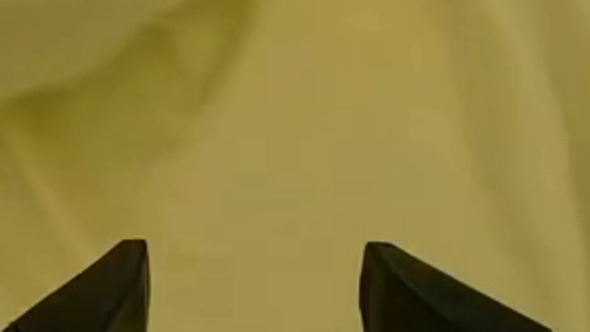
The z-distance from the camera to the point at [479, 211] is 10.0 inches.
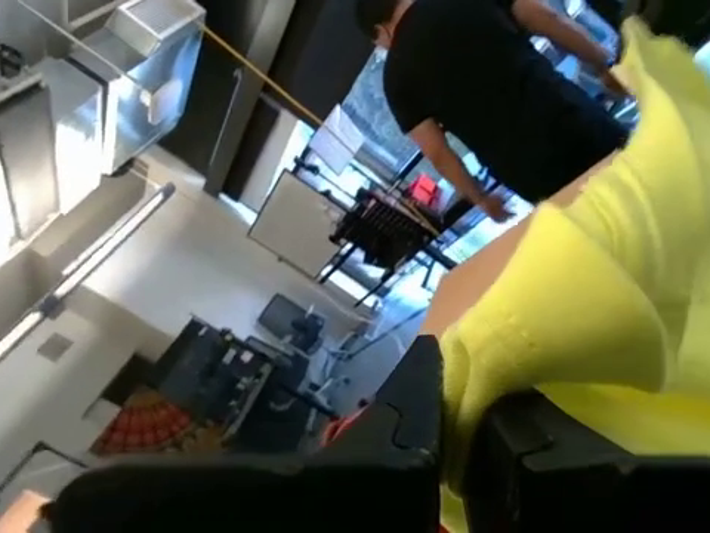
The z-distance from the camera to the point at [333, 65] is 137.8 inches.
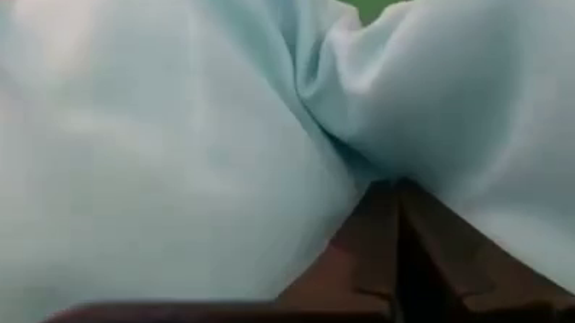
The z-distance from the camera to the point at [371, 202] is 3.5 inches.
